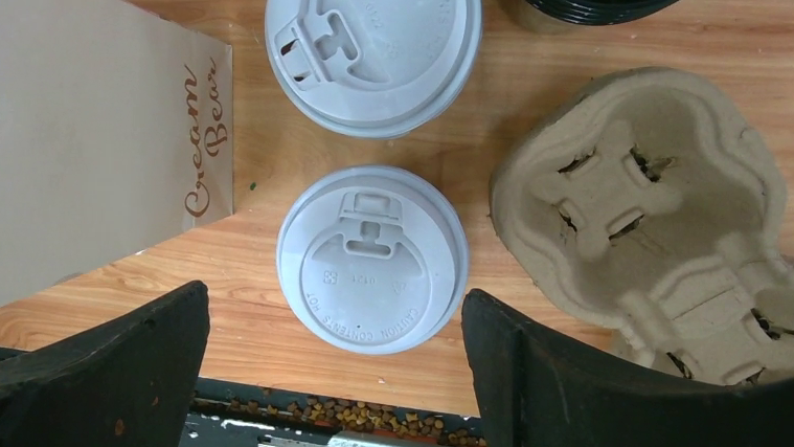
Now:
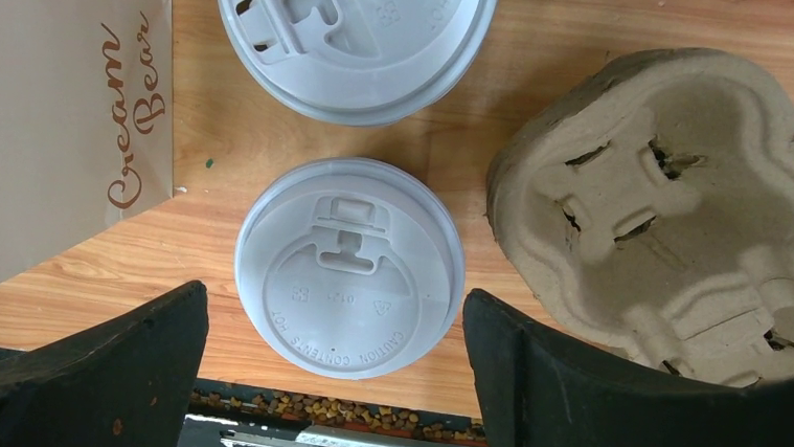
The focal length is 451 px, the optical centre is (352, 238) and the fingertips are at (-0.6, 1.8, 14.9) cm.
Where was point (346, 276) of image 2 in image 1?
[368, 261]
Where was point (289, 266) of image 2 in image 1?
[321, 254]
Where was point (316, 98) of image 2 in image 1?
[342, 115]
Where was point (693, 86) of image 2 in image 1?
[652, 97]
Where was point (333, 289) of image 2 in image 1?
[357, 272]
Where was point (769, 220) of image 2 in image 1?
[737, 209]
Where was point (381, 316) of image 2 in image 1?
[398, 295]
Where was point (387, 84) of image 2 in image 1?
[397, 101]
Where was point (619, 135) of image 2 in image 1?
[601, 144]
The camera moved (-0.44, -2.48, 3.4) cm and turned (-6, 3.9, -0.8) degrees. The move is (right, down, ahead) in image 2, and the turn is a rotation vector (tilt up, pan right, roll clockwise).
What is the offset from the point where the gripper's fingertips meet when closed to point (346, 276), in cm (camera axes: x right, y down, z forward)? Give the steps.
Same point in image 1: (368, 261)
Lens distortion: small
Without the rotation = (368, 261) rotated by (6, -3.9, 0.8) degrees = (337, 214)
Disparity in y = 214 - 276 = -62 px
Pixels from centre = 214 - 238 = -24 px
Depth = (focal length · move down - pixels from centre · move ahead) / disparity = (451 · (-2.48) - (-24) · 3.4) / (-62) = (-1118.48 - (-81.6)) / (-62) = -1036.88 / (-62) = 16.7 cm
Right of the camera = (x - centre x) · depth / focal length = (346 - 352) · 16.7 / 451 = -0.2 cm
Down from the camera = (y - centre y) · depth / focal length = (276 - 238) · 16.7 / 451 = 1.4 cm
From the fingertips = (right, down, depth) - fingertips = (-0.2, 1.4, 16.7) - (-0.6, 1.8, 14.9) = (0.4, -0.4, 1.8) cm
Between the fingers? maybe
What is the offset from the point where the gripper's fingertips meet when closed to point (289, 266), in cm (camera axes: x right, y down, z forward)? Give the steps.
Same point in image 1: (321, 254)
Lens distortion: small
Without the rotation = (321, 254) rotated by (6, -3.9, 0.8) degrees = (290, 206)
Disparity in y = 206 - 266 = -60 px
Pixels from centre = 206 - 238 = -32 px
Depth = (focal length · move down - pixels from centre · move ahead) / disparity = (451 · (-2.48) - (-32) · 3.4) / (-60) = (-1118.48 - (-108.8)) / (-60) = -1009.68 / (-60) = 16.8 cm
Right of the camera = (x - centre x) · depth / focal length = (289 - 352) · 16.8 / 451 = -2.3 cm
Down from the camera = (y - centre y) · depth / focal length = (266 - 238) · 16.8 / 451 = 1.0 cm
From the fingertips = (right, down, depth) - fingertips = (-2.3, 1.0, 16.8) - (-0.6, 1.8, 14.9) = (-1.7, -0.8, 1.9) cm
Between the fingers? no
